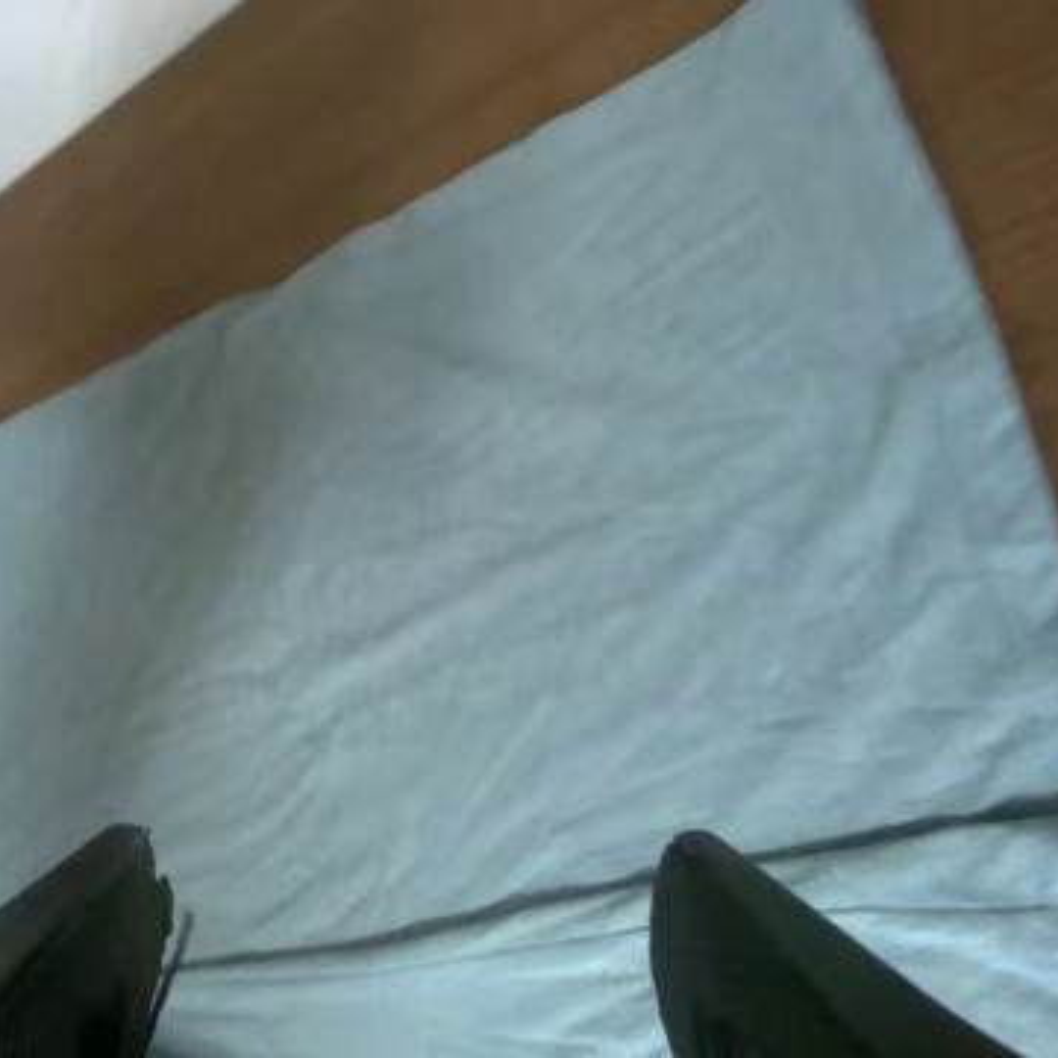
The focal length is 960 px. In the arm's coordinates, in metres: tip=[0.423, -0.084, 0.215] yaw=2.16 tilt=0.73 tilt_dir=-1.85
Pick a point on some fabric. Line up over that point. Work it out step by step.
Fabric: pixel (527, 559)
Going straight down, the gripper lands at: (780, 712)
Offset right in the picture ≈ -0.082 m
Offset up in the picture ≈ 0.049 m
Picture right, in the arm's axes = (cos(yaw), sin(yaw)) = (cos(2.16), sin(2.16)) = (-0.556, 0.831)
Picture up, in the arm's axes = (-sin(yaw), cos(yaw)) = (-0.831, -0.556)
Move = offset right * picture right + offset up * picture up = -0.082 * (-0.556, 0.831) + 0.049 * (-0.831, -0.556) = (0.005, -0.095) m
New position = tip + move = (0.423, -0.084) + (0.005, -0.095) = (0.428, -0.179) m
Distance to move = sqrt(0.005^2 + (-0.095)^2) = 0.095 m
Already lined up (within 0.02 m)? 0.095 >= 0.02, so no
